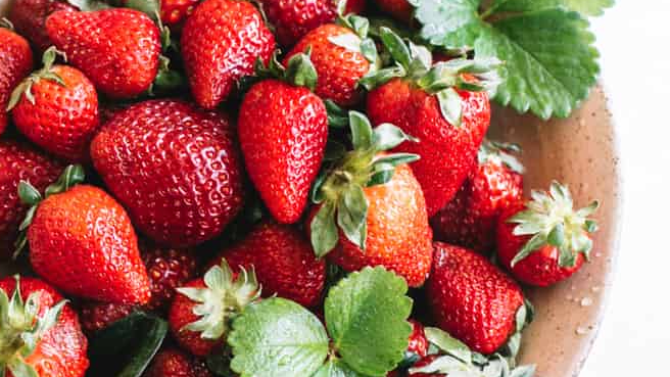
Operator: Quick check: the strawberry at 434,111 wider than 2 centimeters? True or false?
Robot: true
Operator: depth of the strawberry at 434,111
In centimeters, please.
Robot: 69.2
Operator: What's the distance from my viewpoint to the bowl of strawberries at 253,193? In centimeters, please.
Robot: 71.6
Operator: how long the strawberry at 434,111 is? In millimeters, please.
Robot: 59
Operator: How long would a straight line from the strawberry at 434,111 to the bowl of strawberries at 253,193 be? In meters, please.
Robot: 0.070
